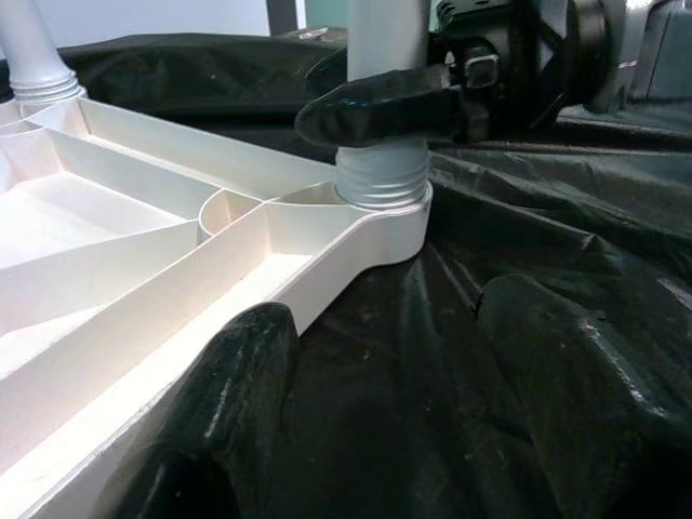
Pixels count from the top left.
[INFO] point-to-point distance the surface at (510, 245)–the surface at (540, 100): 86 mm.
[INFO] depth to the surface at (646, 171): 317 mm.
[INFO] measured depth of the surface at (393, 132): 190 mm.
[INFO] the surface at (241, 275) camera range: 215 mm.
